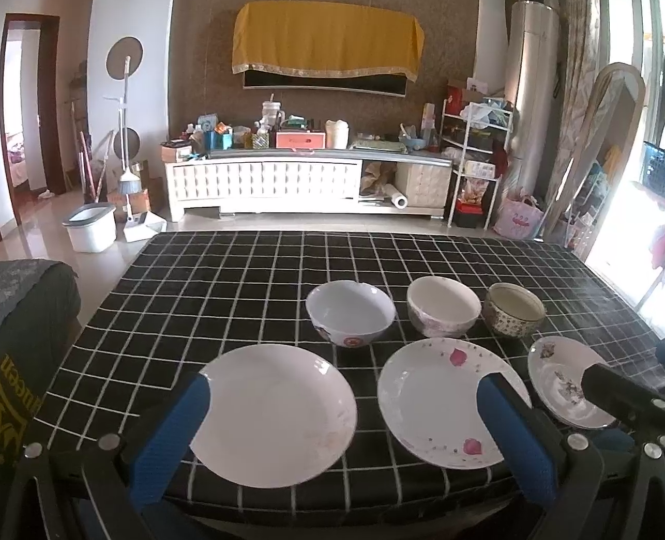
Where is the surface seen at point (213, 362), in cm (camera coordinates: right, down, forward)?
(-13.8, 10.6, 33.8)

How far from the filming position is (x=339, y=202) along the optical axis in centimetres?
188.7

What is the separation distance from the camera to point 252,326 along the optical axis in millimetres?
445

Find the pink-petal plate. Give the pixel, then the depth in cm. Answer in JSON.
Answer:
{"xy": [446, 399], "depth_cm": 34.0}

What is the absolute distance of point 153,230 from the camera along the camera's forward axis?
1593 millimetres

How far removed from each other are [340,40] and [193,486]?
83.74 inches

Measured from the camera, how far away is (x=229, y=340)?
0.416 m

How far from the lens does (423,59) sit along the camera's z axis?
1.741 m

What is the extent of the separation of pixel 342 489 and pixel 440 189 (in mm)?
1967

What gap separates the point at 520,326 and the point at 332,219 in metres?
1.568

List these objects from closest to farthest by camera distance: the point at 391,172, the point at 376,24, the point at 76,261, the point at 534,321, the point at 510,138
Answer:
the point at 534,321, the point at 76,261, the point at 376,24, the point at 510,138, the point at 391,172

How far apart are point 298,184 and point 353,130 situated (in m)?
0.588

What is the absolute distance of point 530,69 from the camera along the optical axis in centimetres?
145.9

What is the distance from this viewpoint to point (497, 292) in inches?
18.73

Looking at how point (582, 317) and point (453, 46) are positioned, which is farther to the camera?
point (453, 46)

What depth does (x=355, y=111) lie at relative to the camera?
1.914 metres

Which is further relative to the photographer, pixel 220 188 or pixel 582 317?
pixel 220 188

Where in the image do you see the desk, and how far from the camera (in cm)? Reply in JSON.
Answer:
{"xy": [213, 291], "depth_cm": 51.0}

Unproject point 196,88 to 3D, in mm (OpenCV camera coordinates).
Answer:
(-901, -1199, 1703)

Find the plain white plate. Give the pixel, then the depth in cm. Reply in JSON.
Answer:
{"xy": [275, 415], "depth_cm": 30.5}
